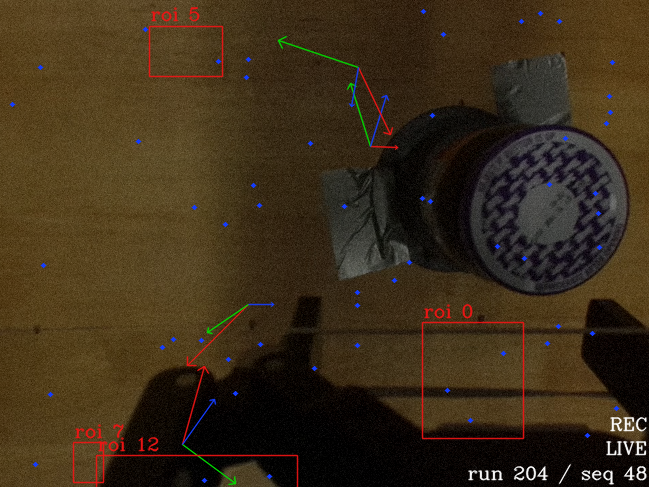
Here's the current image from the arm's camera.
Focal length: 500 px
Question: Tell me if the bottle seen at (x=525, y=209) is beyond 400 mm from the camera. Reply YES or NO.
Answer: NO.

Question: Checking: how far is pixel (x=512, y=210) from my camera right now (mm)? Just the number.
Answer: 183

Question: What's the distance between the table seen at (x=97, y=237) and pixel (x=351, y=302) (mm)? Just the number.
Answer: 165

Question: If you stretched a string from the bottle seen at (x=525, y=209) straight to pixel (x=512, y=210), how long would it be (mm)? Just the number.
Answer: 5

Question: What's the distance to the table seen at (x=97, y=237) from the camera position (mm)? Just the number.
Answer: 319

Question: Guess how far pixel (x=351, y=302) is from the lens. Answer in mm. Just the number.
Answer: 329

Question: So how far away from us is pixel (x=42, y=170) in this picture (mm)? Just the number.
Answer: 311

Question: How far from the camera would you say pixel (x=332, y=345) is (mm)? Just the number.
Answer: 333

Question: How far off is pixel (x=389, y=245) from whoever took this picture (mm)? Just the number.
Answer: 320

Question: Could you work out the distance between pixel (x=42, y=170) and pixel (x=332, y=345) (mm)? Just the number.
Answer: 208

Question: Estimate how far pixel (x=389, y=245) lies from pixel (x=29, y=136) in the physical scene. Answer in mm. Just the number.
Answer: 226

